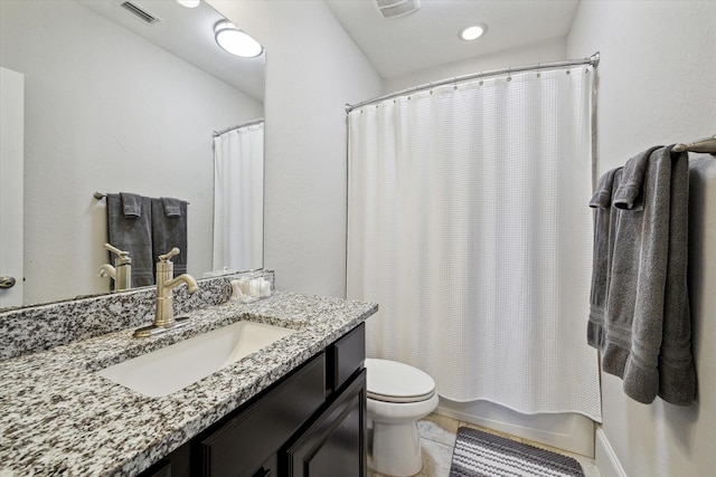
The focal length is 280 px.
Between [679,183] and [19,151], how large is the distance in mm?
1624

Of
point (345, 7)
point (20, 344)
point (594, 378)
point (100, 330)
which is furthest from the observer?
point (345, 7)

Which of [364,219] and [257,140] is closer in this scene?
[257,140]

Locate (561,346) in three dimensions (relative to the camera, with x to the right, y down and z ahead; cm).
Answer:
(105, 56, 146)

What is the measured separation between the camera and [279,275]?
1.38 m

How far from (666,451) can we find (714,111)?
0.97 m

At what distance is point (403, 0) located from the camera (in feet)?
5.21

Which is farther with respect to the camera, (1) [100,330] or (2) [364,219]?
(2) [364,219]

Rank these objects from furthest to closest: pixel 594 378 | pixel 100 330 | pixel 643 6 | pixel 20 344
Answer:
1. pixel 594 378
2. pixel 643 6
3. pixel 100 330
4. pixel 20 344

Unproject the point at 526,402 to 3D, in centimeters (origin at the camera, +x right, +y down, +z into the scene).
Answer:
(91, 88, 152)

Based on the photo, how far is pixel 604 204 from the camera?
1039 mm

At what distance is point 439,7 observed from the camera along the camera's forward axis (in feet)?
5.41

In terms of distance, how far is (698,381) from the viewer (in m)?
0.72

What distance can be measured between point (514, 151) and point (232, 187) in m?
1.45

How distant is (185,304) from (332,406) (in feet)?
1.96

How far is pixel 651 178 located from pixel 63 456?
1.32m

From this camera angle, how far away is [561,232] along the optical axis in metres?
1.46

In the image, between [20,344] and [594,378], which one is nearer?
[20,344]

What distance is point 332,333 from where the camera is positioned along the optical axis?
0.80 m

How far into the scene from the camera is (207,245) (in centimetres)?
112

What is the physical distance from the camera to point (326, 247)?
5.63 feet

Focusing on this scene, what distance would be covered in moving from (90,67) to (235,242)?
697mm

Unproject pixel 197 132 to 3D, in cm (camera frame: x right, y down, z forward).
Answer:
(-60, -40, 106)
